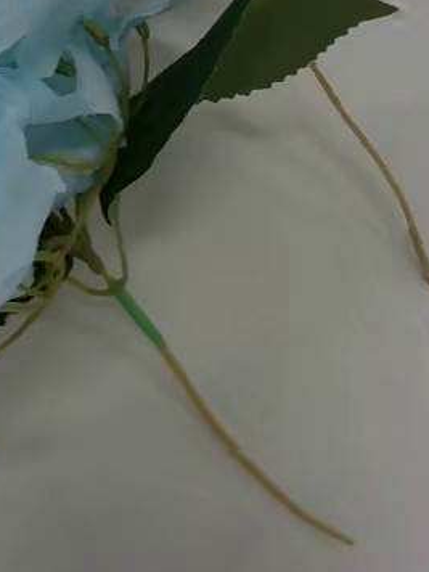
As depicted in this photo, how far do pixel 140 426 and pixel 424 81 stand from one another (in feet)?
0.712

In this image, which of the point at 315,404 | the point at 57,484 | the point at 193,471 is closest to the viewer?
the point at 57,484

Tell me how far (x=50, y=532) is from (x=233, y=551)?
3.24 inches

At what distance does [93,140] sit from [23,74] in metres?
0.028

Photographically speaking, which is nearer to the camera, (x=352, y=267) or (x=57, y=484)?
(x=57, y=484)

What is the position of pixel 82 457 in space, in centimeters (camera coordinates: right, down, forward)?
(-4.7, 6.0, 22.3)

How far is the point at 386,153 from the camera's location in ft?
0.991

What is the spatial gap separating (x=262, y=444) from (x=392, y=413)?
0.262ft

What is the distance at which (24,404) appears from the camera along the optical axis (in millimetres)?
209

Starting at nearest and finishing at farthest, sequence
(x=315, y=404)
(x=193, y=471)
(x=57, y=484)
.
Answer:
(x=57, y=484) → (x=193, y=471) → (x=315, y=404)

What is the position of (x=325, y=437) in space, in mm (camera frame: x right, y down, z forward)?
(48, 67, 290)

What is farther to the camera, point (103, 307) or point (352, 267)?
point (352, 267)

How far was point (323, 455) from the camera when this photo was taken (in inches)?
11.41

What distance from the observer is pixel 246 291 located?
0.851 ft

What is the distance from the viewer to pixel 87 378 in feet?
0.728

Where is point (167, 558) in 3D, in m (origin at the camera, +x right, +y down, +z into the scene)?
(-0.018, 0.104, 0.246)

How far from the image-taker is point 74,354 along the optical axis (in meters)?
0.218

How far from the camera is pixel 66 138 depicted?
161mm

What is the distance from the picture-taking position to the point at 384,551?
31.7 cm

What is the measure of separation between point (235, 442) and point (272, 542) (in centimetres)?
5.0

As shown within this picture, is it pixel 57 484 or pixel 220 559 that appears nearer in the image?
pixel 57 484

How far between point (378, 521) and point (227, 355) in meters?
0.124

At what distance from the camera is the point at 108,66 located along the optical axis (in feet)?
0.542
